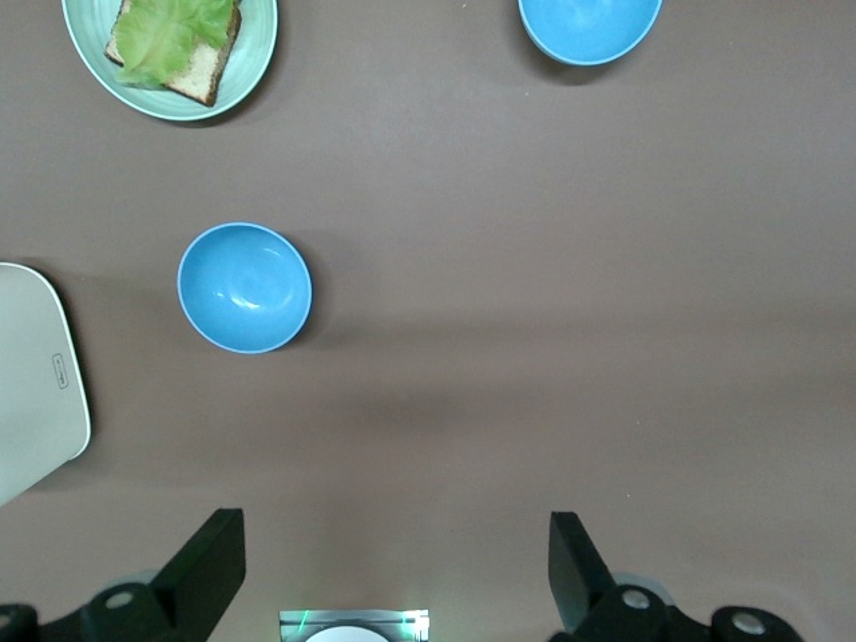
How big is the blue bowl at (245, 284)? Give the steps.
True size ≈ 13.5 cm
Edge pixels: (195, 238), (293, 336)
Apparent size = √((293 − 195)² + (336 − 238)²) = 139 px
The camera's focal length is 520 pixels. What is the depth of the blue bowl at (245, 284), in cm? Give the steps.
Depth = focal length × true size / apparent size = 520 × 13.5 / 139 = 50.5 cm
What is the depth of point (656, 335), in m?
0.604
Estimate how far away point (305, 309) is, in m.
0.538
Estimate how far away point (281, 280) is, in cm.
56.0
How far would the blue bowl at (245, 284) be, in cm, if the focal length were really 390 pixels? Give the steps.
Depth = focal length × true size / apparent size = 390 × 13.5 / 139 = 37.9 cm
